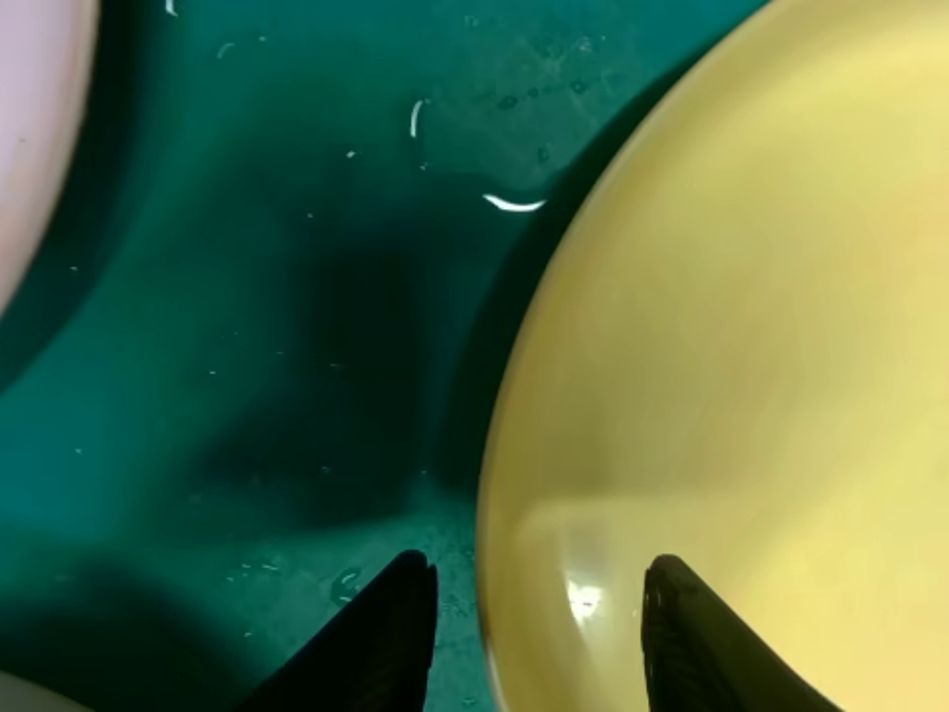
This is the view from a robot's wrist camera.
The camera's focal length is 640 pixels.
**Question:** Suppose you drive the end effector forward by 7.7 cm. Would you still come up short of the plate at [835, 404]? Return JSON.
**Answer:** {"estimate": false}

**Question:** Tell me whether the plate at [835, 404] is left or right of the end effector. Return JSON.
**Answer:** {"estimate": "right"}

